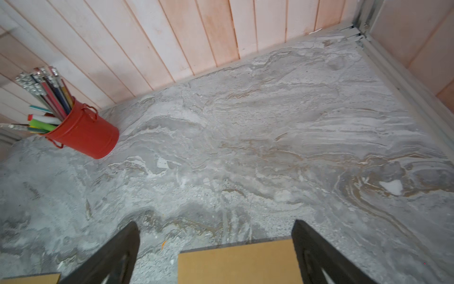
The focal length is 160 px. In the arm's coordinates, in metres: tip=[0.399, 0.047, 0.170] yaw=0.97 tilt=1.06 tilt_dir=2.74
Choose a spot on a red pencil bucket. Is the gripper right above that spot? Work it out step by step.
Red pencil bucket: pixel (84, 131)
Spot straight below the gripper: (255, 240)
Gap right in the image ≈ -0.333 m
Gap up in the image ≈ 0.185 m
Image right, in the arm's axes = (cos(yaw), sin(yaw)) = (cos(0.97), sin(0.97)) = (0.565, 0.825)
Image up, in the arm's axes = (-sin(yaw), cos(yaw)) = (-0.825, 0.565)
Move = gap right * image right + gap up * image up = -0.333 * (0.565, 0.825) + 0.185 * (-0.825, 0.565) = (-0.341, -0.170) m
Goal = tip + move = (0.399, 0.047) + (-0.341, -0.170) = (0.058, -0.123) m
Length of the move = sqrt((-0.341)^2 + (-0.170)^2) = 0.381 m
Lined up (within 0.02 m)? 0.381 >= 0.02, so no
